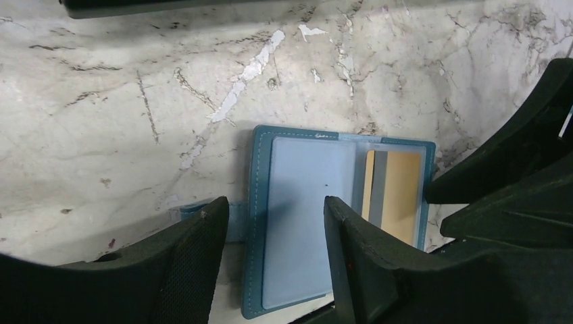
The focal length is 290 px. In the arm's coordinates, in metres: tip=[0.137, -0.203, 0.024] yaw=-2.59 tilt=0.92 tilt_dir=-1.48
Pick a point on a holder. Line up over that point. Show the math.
Holder: at (257, 196)
Going straight down, the gripper lands at: (266, 198)
Gap right in the picture ≈ -0.006 m
Gap up in the picture ≈ 0.002 m
Picture right, in the arm's axes = (cos(yaw), sin(yaw)) = (cos(-2.59), sin(-2.59)) = (-0.852, -0.524)
Picture up, in the arm's axes = (-sin(yaw), cos(yaw)) = (0.524, -0.852)
Move = gap right · picture right + gap up · picture up = -0.006 · (-0.852, -0.524) + 0.002 · (0.524, -0.852) = (0.006, 0.001) m
Target = tip + move = (0.137, -0.203) + (0.006, 0.001) = (0.143, -0.202) m
Distance to move = √(0.006² + 0.001²) = 0.006 m
Lined up before the move (within 0.02 m)? 0.006 < 0.02, so yes
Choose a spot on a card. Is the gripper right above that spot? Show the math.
Card: at (402, 196)
Going straight down, the gripper lands at: (266, 198)
Gap right in the picture ≈ 0.109 m
Gap up in the picture ≈ -0.008 m
Picture right, in the arm's axes = (cos(yaw), sin(yaw)) = (cos(-2.59), sin(-2.59)) = (-0.852, -0.524)
Picture up, in the arm's axes = (-sin(yaw), cos(yaw)) = (0.524, -0.852)
Move = gap right · picture right + gap up · picture up = 0.109 · (-0.852, -0.524) + (-0.008) · (0.524, -0.852) = (-0.097, -0.050) m
Target = tip + move = (0.137, -0.203) + (-0.097, -0.050) = (0.040, -0.253) m
Distance to move = √((-0.097)² + (-0.050)²) = 0.109 m
Lined up (within 0.02 m)? 0.109 ≥ 0.02, so no
